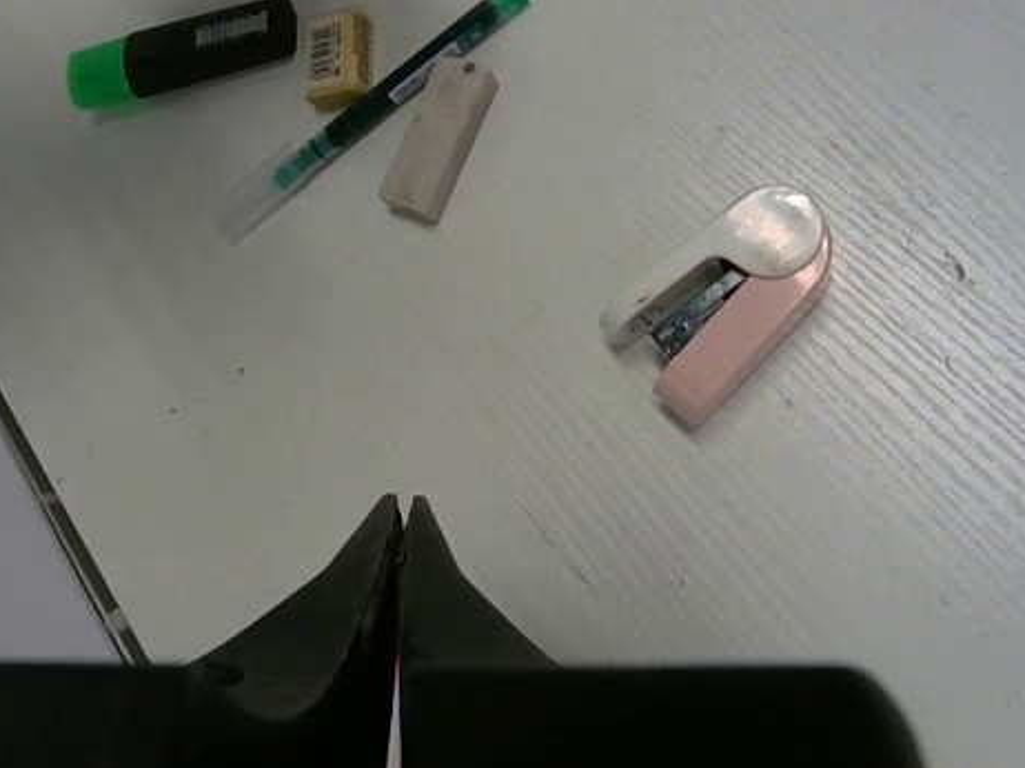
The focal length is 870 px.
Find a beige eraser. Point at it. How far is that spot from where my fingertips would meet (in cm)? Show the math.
Where the fingertips would meet: pixel (402, 516), depth ≈ 14.9 cm
Beige eraser: pixel (462, 89), depth ≈ 29.5 cm
Forward = object depth − fingertip depth = 29.5 − 14.9 = 14.6 cm
Right of the fingertips ≈ 1.4 cm
Down from the fingertips ≈ -12.8 cm
Straight-line distance = √(forward² + right² + down²) = √(14.6² + 1.4² + (-12.8)²) = 19.5 cm
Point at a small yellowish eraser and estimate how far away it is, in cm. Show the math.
Position in the image: (338, 38)
Opposite edges: (339, 12), (339, 107)
Span in pixels = 107 − 12 = 95 px
Physical span ≈ 3.4 cm
Depth = focal length × physical span / span in pixels = 870 × 3.4 / 95 = 31.1 cm
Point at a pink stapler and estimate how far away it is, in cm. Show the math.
Position in the image: (728, 296)
Opposite edges: (665, 354), (822, 217)
Span in pixels = √((822 − 665)² + (354 − 217)²) = 208 px
Physical span ≈ 5.5 cm
Depth = focal length × physical span / span in pixels = 870 × 5.5 / 208 = 23.0 cm
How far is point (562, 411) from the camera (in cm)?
28.0
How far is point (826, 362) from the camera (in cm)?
24.9
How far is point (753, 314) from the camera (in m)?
0.237
